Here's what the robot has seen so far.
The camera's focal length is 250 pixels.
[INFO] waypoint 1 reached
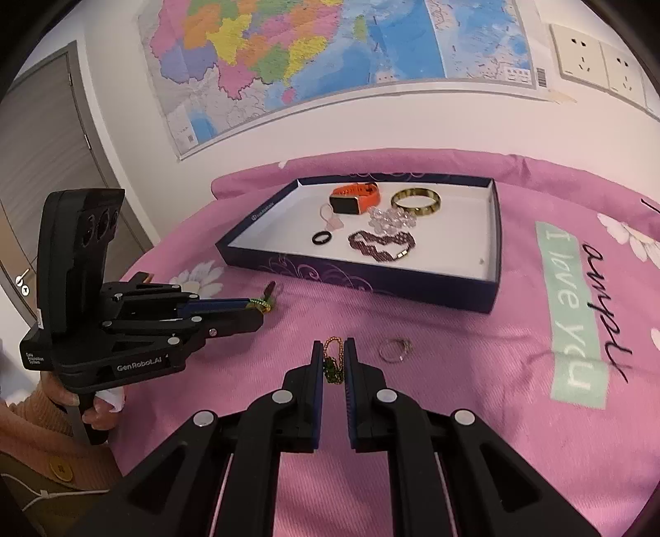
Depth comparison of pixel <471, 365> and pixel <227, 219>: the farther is pixel <227, 219>.
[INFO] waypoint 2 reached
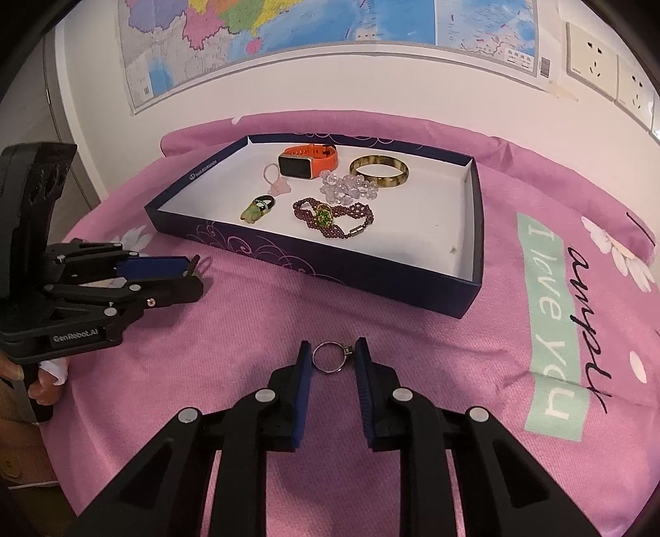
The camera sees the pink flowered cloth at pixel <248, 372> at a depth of 0.125 m.
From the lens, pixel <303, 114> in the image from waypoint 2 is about 0.322 m away.
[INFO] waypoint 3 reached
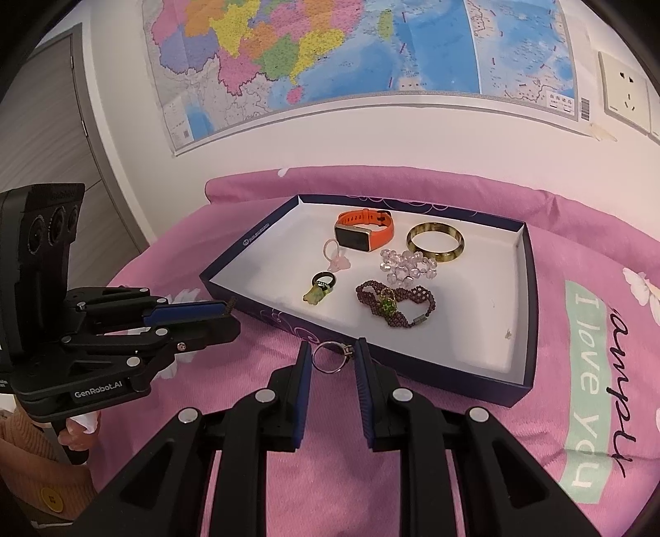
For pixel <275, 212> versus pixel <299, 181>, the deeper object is pixel <299, 181>.
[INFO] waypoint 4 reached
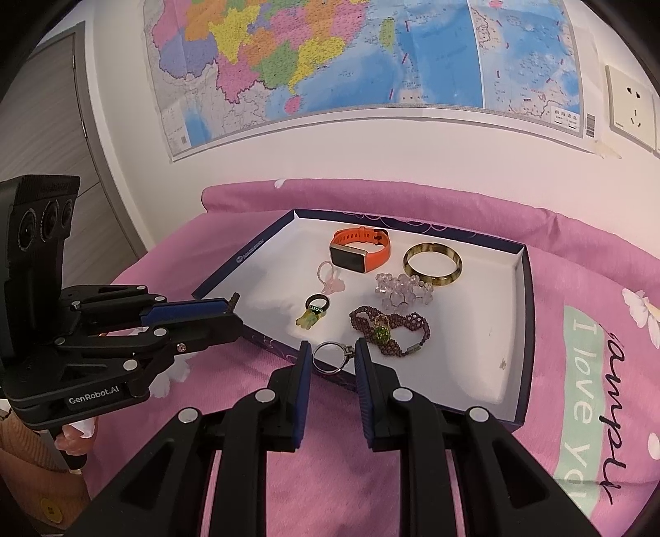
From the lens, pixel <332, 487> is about 0.117 m away.
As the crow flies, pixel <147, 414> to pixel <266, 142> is 0.447 m.
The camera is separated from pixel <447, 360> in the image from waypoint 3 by 0.156 m.
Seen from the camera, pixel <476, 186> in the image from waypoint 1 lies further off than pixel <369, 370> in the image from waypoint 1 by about 0.157 m.
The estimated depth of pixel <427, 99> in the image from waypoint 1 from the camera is 0.275 m.
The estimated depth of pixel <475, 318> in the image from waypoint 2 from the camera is 0.133 m.
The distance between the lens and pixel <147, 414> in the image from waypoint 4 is 0.164 m.
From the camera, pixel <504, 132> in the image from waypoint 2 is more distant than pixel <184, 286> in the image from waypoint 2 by 0.088 m.
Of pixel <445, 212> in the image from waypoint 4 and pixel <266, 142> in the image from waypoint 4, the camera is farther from pixel <266, 142> in the image from waypoint 4.
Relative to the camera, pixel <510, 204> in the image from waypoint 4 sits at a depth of 0.248 m.
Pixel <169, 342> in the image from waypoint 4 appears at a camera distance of 0.103 m.
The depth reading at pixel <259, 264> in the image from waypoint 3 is 0.283 m.
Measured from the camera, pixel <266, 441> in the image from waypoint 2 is 0.065 m away.
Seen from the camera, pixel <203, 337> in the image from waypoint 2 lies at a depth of 0.140 m.
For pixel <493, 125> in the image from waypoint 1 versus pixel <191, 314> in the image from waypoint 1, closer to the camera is pixel <191, 314> in the image from waypoint 1.
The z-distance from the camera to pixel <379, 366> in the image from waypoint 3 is 0.098 m.
